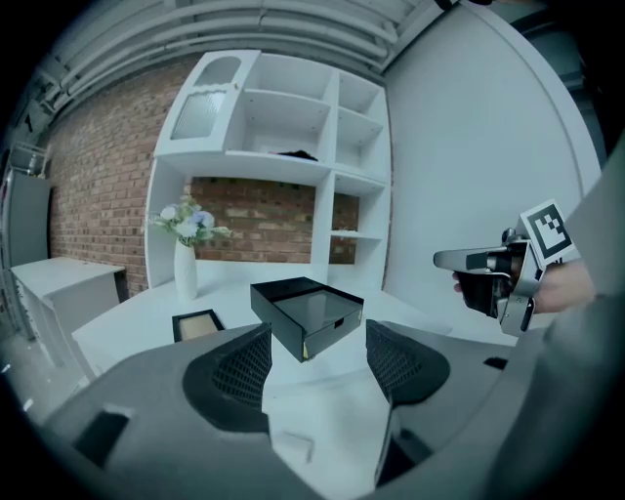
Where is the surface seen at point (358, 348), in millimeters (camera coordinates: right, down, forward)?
(93, 211, 276)

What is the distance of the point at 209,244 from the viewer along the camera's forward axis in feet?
2.240

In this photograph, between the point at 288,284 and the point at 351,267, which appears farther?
the point at 351,267

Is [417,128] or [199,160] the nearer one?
[199,160]

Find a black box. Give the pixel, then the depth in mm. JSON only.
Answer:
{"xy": [307, 314], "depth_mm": 302}

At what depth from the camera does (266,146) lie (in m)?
0.644

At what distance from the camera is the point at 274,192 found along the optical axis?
74.3 cm

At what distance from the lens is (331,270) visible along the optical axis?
2.593 ft

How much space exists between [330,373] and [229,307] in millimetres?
333

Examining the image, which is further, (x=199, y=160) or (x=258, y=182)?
(x=258, y=182)

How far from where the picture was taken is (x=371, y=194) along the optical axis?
0.698 metres

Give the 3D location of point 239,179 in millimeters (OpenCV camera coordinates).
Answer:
(-399, -374, 685)

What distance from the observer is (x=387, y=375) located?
0.062 m

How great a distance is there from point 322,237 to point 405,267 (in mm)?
625

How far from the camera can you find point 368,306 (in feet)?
1.558

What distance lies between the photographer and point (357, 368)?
0.726 feet

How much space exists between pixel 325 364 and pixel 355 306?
6.30 inches

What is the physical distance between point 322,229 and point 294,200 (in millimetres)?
305
